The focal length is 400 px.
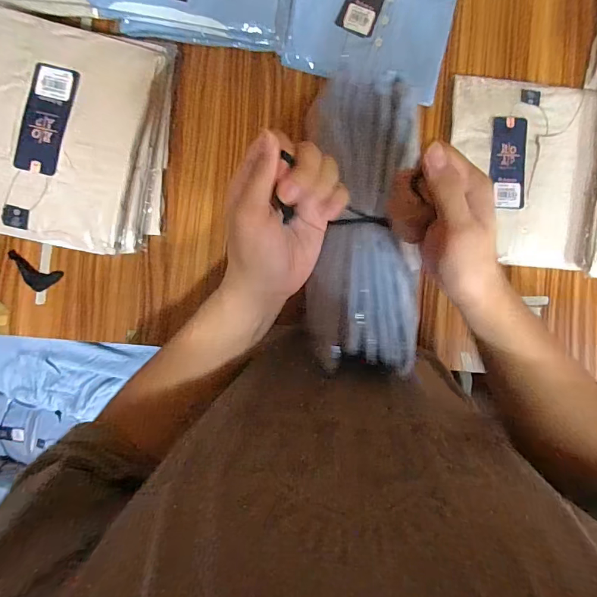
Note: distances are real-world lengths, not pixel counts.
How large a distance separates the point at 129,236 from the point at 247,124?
8.32 inches

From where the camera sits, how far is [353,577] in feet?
0.625

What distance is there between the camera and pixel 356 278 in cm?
33.9

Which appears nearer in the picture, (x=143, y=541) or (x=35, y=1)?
(x=143, y=541)

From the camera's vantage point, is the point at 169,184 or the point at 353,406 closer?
the point at 353,406

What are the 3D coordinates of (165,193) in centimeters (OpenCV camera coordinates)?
(-17.3, -14.1, 53.1)

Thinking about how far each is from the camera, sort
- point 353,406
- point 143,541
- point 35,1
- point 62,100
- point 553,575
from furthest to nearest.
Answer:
point 35,1, point 62,100, point 353,406, point 143,541, point 553,575

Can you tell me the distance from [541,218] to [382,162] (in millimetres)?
305

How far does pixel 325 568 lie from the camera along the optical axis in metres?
0.194

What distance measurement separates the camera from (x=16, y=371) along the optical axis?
903 millimetres

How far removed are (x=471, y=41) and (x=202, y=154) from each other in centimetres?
39.7

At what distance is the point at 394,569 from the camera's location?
19.3 cm

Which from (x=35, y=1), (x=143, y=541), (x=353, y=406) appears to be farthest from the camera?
(x=35, y=1)

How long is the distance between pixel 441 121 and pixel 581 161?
0.195m

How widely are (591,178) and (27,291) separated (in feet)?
2.505

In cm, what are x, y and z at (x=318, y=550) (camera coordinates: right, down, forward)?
(1.0, 11.7, 20.2)

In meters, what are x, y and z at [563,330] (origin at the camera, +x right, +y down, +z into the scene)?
(0.370, 0.042, 0.543)

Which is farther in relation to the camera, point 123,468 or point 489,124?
point 489,124

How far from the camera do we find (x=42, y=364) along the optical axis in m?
0.872

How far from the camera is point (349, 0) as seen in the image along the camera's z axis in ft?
1.586

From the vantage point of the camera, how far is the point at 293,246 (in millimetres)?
319

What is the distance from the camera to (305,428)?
0.957 ft

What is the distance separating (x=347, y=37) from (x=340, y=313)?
0.382m
